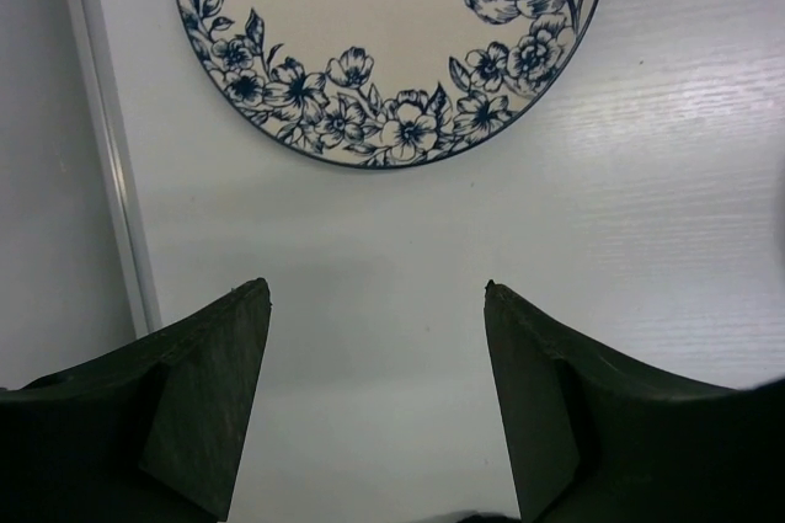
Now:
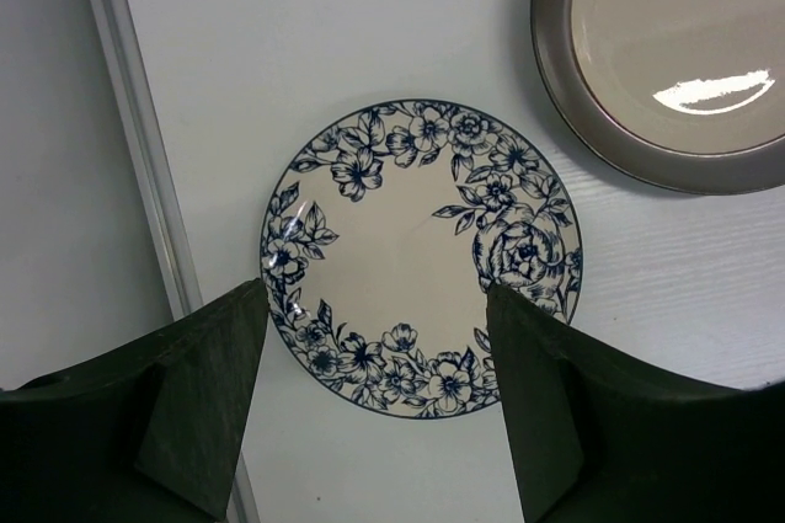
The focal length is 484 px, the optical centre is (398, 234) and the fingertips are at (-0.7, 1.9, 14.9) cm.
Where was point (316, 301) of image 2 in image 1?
[245, 11]
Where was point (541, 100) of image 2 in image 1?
out of view
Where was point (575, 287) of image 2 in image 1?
out of view
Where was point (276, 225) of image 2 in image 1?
out of view
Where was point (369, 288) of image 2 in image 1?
out of view
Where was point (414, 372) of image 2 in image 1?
[364, 115]
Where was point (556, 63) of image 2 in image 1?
out of view
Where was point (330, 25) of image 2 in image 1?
out of view
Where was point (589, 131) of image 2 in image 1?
out of view
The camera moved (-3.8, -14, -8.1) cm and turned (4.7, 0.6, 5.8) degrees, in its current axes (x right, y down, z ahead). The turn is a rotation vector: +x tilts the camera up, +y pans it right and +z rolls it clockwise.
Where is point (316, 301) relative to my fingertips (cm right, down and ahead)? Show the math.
In image 1: (245, 11)
Lens distortion: small
With the camera's turn undone = (245, 11) rotated by (-4.7, -0.6, -5.8) degrees = (225, 73)
Disparity in y = 73 - 301 = -228 px
Pixels from centre = 73 - 234 = -161 px
Depth = (focal length × move down - pixels from centre × move ahead) / disparity = (484 × (-14) - (-161) × (-8.1)) / (-228) = (-6776 - 1304.1) / (-228) = -8080.1 / (-228) = 35.4 cm
Right of the camera = (x - centre x) × depth / focal length = (316 - 398) × 35.4 / 484 = -6.0 cm
Down from the camera = (y - centre y) × depth / focal length = (301 - 234) × 35.4 / 484 = 4.9 cm
Offset = (right, down, depth) - fingertips = (-6.0, 4.9, 35.4) - (-0.7, 1.9, 14.9) = (-5.3, 3.0, 20.5) cm
Between the fingers? no
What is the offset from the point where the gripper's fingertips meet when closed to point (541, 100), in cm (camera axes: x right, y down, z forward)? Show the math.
In image 1: out of view, so can't triangulate
Depth by eye ≈ 32.4 cm
Right of the camera = (x - centre x) × depth / focal length = (541 - 398) × 32.4 / 484 = 9.6 cm
Down from the camera = (y - centre y) × depth / focal length = (100 - 234) × 32.4 / 484 = -9.0 cm
Offset = (right, down, depth) - fingertips = (9.6, -9.0, 32.4) - (-0.7, 1.9, 14.9) = (10.3, -10.9, 17.5) cm
Between the fingers? no
